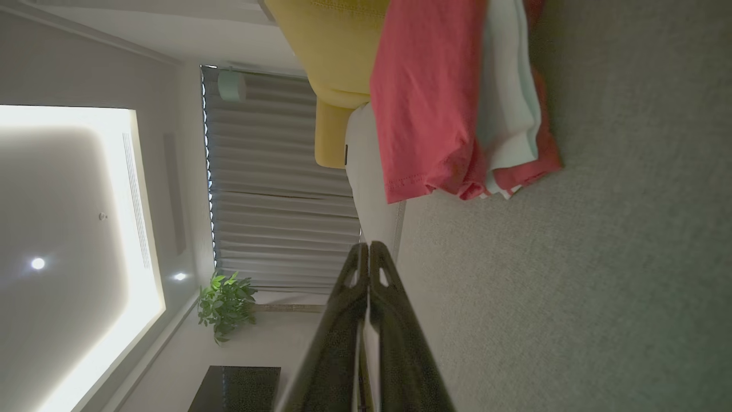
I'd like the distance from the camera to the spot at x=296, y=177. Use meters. The spot at x=296, y=177 sits about 3.85 meters away.
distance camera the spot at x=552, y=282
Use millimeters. Its depth is about 146 millimeters.
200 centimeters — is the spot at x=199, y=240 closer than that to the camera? no
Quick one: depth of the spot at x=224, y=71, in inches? About 119 inches from the camera.
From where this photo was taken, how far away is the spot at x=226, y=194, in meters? I'd say 3.82 meters.
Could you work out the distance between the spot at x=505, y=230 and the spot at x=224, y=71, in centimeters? roughly 370 centimeters
